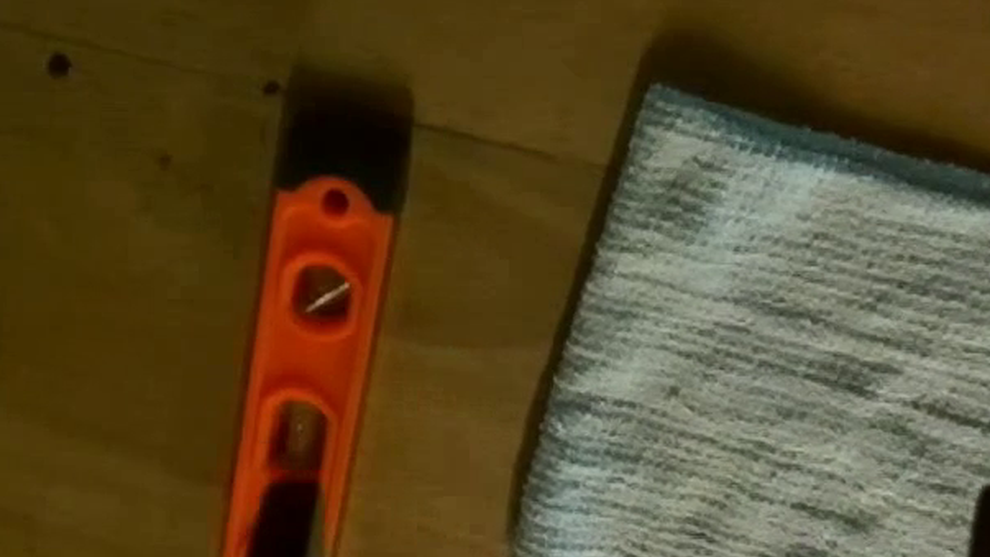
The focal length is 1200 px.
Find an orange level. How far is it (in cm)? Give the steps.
Pixel: (347, 140)
Edge pixels: (253, 344), (369, 365)
Apparent size = √((369 − 253)² + (365 − 344)²) = 118 px
Real size ≈ 4.2 cm
Depth = focal length × real size / apparent size = 1200 × 4.2 / 118 = 42.7 cm
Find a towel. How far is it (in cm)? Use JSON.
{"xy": [887, 329], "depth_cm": 38.6}
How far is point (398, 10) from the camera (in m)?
0.387
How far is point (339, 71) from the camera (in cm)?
39.8
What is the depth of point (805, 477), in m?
0.408
